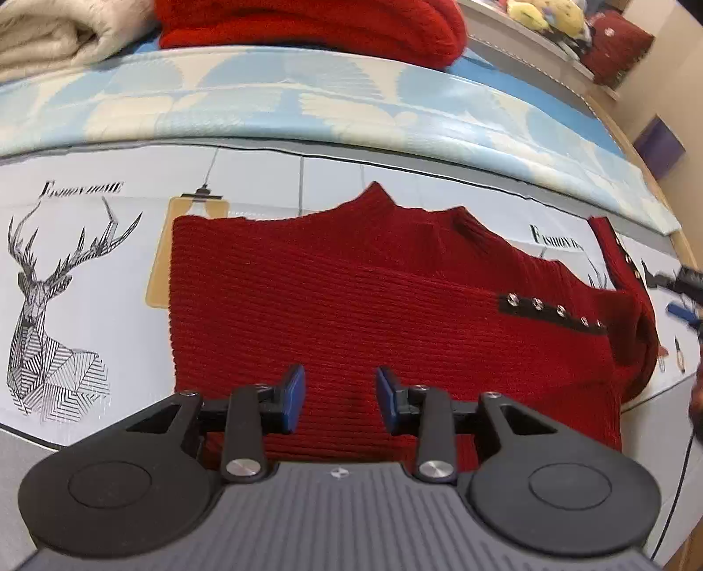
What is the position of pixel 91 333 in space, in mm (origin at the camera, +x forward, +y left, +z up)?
(196, 204, -37)

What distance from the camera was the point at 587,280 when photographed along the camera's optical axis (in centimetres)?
36.9

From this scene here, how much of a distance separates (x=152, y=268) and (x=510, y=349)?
310 mm

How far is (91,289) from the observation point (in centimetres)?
21.1

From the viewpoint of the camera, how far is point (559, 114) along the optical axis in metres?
0.656

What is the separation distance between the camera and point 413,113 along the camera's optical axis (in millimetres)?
422

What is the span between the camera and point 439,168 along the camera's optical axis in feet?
1.263

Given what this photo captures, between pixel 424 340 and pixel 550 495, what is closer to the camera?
pixel 550 495

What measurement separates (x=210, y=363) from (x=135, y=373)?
0.070 m

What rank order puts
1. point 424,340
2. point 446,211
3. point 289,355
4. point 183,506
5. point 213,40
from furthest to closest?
point 213,40 > point 446,211 > point 424,340 > point 289,355 > point 183,506

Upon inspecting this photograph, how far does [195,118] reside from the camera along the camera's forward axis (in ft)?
1.037

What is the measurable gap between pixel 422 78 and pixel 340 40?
15.6cm

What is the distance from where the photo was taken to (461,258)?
303 millimetres

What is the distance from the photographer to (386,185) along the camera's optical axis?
346mm

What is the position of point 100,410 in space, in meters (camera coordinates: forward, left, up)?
(0.174, 0.182, -0.091)

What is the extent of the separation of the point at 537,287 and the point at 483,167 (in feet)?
0.635

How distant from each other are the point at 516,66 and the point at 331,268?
3.321 feet

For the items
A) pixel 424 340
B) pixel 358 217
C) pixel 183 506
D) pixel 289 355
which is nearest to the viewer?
pixel 183 506

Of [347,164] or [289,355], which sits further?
[347,164]

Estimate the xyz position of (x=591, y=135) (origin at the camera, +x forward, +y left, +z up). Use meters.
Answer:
(0.684, -0.697, 0.435)

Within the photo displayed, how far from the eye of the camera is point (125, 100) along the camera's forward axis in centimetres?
31.4

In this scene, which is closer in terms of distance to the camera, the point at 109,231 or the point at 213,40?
the point at 109,231

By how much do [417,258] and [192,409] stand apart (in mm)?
241
